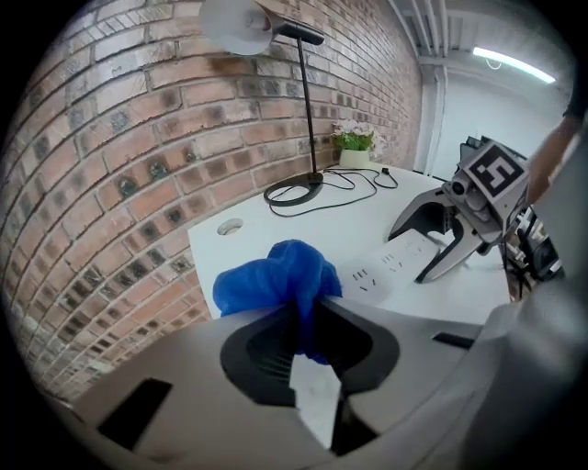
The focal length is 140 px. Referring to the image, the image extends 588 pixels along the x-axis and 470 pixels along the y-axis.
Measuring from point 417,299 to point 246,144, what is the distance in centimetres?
45.4

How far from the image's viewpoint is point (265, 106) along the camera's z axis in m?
0.288

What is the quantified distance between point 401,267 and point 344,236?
0.358 feet

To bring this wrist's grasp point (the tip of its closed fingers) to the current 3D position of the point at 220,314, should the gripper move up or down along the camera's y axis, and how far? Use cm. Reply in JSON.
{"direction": "down", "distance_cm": 4.9}

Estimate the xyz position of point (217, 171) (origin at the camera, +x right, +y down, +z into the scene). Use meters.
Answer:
(-0.211, -0.142, 0.286)

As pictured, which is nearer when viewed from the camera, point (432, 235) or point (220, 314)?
point (220, 314)

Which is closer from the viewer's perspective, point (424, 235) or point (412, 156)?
point (424, 235)

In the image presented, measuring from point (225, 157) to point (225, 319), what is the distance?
13.74 inches

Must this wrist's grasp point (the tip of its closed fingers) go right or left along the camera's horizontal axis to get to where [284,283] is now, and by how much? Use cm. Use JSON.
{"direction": "left", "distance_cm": 2.4}

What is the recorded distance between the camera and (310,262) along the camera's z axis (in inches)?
4.48

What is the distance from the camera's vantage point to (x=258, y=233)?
0.251 metres

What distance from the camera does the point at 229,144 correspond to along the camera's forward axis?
278 mm

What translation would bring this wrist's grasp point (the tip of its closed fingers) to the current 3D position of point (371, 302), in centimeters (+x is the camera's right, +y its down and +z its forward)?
(6.1, 2.2, 1.5)

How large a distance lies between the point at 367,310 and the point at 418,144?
3796 millimetres

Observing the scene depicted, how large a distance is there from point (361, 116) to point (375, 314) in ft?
2.838

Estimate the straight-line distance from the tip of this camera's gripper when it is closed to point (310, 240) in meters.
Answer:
0.122

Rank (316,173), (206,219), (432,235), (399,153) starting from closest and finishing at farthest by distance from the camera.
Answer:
(432,235) → (206,219) → (316,173) → (399,153)

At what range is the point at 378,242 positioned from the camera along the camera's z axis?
210mm

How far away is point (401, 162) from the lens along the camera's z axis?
152.6 cm

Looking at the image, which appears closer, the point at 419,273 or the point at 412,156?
the point at 419,273

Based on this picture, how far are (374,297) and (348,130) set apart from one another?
0.546 meters

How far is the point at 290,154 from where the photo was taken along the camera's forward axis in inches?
16.32

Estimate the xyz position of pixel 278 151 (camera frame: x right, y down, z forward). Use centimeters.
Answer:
(-7.9, -23.5, 38.1)

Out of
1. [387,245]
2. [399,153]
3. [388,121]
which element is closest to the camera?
[387,245]

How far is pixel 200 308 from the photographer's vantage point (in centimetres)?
38.4

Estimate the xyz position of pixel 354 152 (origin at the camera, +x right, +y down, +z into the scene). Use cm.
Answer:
(19.7, -30.8, 49.5)

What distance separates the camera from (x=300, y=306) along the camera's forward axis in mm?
95
